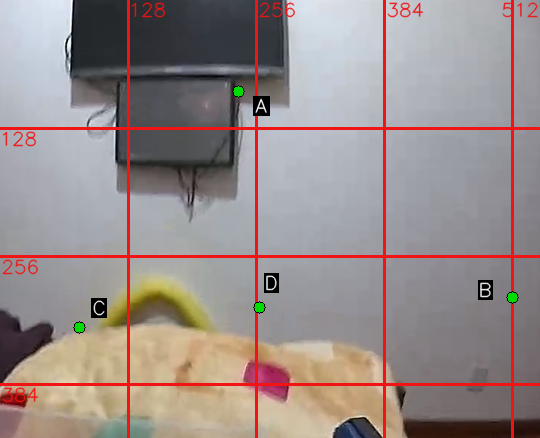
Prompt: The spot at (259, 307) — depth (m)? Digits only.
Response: 1.63

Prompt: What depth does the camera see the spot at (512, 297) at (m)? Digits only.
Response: 1.67

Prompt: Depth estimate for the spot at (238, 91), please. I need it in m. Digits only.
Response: 1.57

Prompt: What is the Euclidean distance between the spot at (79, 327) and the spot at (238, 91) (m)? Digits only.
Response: 1.04

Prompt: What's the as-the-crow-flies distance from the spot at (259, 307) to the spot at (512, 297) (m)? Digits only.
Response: 1.03

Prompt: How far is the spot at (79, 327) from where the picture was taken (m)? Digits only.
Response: 1.61

